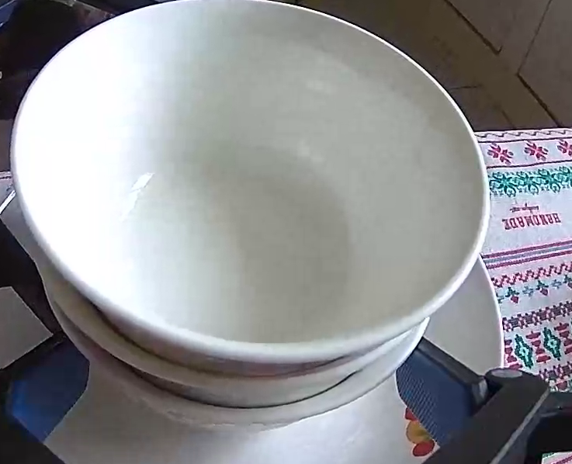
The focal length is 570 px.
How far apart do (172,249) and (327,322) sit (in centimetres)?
4.4

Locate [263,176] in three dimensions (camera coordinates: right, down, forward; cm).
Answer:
(-0.6, -1.5, 16.1)

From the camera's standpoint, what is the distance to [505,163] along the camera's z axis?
315 mm

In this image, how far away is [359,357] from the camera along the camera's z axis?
103mm

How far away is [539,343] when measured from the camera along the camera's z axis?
244 millimetres

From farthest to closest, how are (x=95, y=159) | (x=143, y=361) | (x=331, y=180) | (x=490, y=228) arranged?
(x=490, y=228) → (x=331, y=180) → (x=95, y=159) → (x=143, y=361)

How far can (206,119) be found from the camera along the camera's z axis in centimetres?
15.4

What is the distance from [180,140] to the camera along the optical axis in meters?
0.15

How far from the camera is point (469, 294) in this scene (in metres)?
0.20

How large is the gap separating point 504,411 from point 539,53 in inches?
49.76

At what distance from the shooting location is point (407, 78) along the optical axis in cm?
14.4

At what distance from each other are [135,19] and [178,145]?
0.119ft

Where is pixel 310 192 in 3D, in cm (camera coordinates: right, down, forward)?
(0.7, -1.1, 16.0)

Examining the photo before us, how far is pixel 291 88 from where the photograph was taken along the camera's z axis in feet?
0.51

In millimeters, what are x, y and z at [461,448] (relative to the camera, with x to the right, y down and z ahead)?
(24, 30, 73)

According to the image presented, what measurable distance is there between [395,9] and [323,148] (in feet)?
5.02

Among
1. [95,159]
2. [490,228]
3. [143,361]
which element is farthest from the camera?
[490,228]

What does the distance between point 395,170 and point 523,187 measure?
19.0 cm

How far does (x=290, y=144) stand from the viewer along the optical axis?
0.528ft

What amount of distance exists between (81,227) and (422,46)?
1.45 m

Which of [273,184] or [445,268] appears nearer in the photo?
[445,268]

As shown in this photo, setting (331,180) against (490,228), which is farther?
(490,228)

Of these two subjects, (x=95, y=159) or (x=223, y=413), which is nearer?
(x=223, y=413)
